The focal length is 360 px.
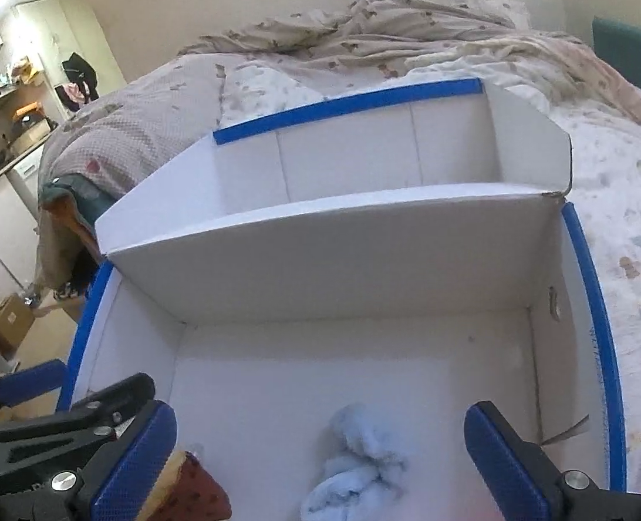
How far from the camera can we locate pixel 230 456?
259 millimetres

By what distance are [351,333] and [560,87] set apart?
2.938 ft

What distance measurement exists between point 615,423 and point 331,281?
204mm

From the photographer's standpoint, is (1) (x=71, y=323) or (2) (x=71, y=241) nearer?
(2) (x=71, y=241)

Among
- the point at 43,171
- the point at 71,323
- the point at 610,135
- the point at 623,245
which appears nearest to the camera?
the point at 623,245

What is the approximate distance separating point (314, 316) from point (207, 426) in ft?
0.452

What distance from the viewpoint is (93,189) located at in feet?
1.652

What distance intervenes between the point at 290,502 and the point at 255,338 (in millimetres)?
151

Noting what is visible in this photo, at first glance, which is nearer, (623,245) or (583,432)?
(583,432)

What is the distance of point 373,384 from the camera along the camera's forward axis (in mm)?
262

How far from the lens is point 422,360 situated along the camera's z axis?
0.855 feet

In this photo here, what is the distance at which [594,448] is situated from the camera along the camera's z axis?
0.111 meters

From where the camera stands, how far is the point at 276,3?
4.117 ft

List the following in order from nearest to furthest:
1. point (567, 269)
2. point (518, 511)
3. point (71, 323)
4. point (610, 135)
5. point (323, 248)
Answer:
1. point (518, 511)
2. point (567, 269)
3. point (323, 248)
4. point (610, 135)
5. point (71, 323)

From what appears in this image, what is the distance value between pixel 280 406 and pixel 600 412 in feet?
0.763

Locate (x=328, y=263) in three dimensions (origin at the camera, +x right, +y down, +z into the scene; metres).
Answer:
(0.005, 0.002, 0.246)

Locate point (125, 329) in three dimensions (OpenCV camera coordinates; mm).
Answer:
(-170, 56, 278)

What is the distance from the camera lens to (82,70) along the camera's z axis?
2.467 meters

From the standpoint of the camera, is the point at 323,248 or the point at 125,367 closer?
the point at 323,248

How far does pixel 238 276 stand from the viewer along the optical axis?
0.893 ft

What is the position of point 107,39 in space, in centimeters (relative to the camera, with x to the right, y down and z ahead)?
(-105.5, -115.5, 133.8)

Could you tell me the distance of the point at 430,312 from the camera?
278 mm

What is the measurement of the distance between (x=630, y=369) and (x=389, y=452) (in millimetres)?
225
